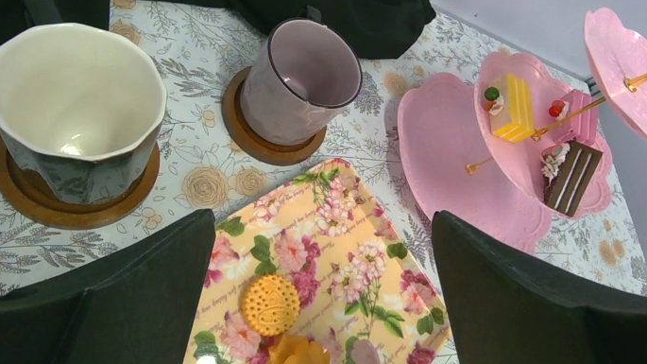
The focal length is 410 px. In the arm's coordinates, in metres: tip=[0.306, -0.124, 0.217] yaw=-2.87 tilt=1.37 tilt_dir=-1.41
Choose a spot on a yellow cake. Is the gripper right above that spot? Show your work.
Yellow cake: at (509, 114)
Where the gripper would land: (198, 298)
Gap right in the picture ≈ 0.245 m
Gap up in the picture ≈ 0.175 m
Picture right, in the arm's axes = (cos(yaw), sin(yaw)) = (cos(-2.87), sin(-2.87)) = (-0.963, -0.268)
Picture up, in the arm's axes = (-sin(yaw), cos(yaw)) = (0.268, -0.963)
Move = gap right × picture right + gap up × picture up = 0.245 × (-0.963, -0.268) + 0.175 × (0.268, -0.963) = (-0.189, -0.234) m
New position = tip + move = (0.306, -0.124) + (-0.189, -0.234) = (0.117, -0.358) m
Distance to move = √((-0.189)² + (-0.234)²) = 0.301 m
Lined up (within 0.02 m)? 0.301 ≥ 0.02, so no
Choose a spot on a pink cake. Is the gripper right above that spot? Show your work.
Pink cake: at (579, 129)
Where the gripper would land: (198, 298)
Gap right in the picture ≈ 0.335 m
Gap up in the picture ≈ 0.177 m
Picture right, in the arm's axes = (cos(yaw), sin(yaw)) = (cos(-2.87), sin(-2.87)) = (-0.963, -0.268)
Picture up, in the arm's axes = (-sin(yaw), cos(yaw)) = (0.268, -0.963)
Move = gap right × picture right + gap up × picture up = 0.335 × (-0.963, -0.268) + 0.177 × (0.268, -0.963) = (-0.275, -0.260) m
New position = tip + move = (0.306, -0.124) + (-0.275, -0.260) = (0.031, -0.384) m
Distance to move = √((-0.275)² + (-0.260)²) = 0.378 m
Lined up (within 0.02 m)? 0.378 ≥ 0.02, so no
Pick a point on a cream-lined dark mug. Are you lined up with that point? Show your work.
Cream-lined dark mug: at (301, 101)
Where the gripper would land: (198, 298)
Gap right in the picture ≈ 0.039 m
Gap up in the picture ≈ 0.139 m
Picture right, in the arm's axes = (cos(yaw), sin(yaw)) = (cos(-2.87), sin(-2.87)) = (-0.963, -0.268)
Picture up, in the arm's axes = (-sin(yaw), cos(yaw)) = (0.268, -0.963)
Move = gap right × picture right + gap up × picture up = 0.039 × (-0.963, -0.268) + 0.139 × (0.268, -0.963) = (0.000, -0.144) m
New position = tip + move = (0.306, -0.124) + (0.000, -0.144) = (0.306, -0.268) m
Distance to move = √(0.000² + (-0.144)²) = 0.144 m
Lined up (within 0.02 m)? 0.144 ≥ 0.02, so no
